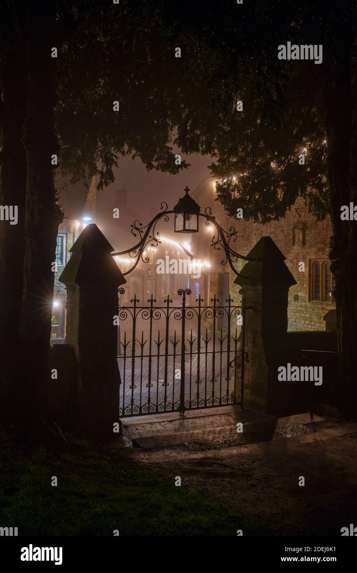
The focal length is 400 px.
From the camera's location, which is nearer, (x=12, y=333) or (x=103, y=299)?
(x=12, y=333)

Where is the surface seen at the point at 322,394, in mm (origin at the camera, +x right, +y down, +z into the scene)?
(3091, 2306, 8641)

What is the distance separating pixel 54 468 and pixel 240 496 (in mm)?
2102

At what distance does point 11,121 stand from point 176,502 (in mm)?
5558

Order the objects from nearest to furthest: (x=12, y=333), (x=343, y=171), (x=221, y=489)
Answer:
(x=221, y=489) < (x=12, y=333) < (x=343, y=171)

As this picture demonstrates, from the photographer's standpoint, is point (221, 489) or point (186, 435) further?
point (186, 435)

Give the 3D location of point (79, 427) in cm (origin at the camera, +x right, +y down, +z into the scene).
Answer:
(-158, 226, 646)

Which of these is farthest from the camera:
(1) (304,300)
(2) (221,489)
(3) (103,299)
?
(1) (304,300)

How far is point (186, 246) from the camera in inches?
2028

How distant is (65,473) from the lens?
454cm

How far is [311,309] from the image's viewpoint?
57.7 feet

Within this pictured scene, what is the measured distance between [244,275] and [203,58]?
4.22m

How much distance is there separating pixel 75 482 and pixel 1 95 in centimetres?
737

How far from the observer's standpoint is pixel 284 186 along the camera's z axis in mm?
11383

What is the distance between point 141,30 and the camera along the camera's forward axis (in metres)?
8.11

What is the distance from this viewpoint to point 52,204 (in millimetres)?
5820

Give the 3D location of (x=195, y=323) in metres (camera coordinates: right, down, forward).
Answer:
(1.28, 2.83, 31.00)

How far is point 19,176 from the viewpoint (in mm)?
5980

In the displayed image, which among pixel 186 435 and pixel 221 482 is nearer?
pixel 221 482

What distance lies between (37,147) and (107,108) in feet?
16.9

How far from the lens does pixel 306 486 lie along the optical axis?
4.63 meters

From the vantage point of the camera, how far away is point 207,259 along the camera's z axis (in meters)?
26.8

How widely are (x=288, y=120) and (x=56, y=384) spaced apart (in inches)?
332
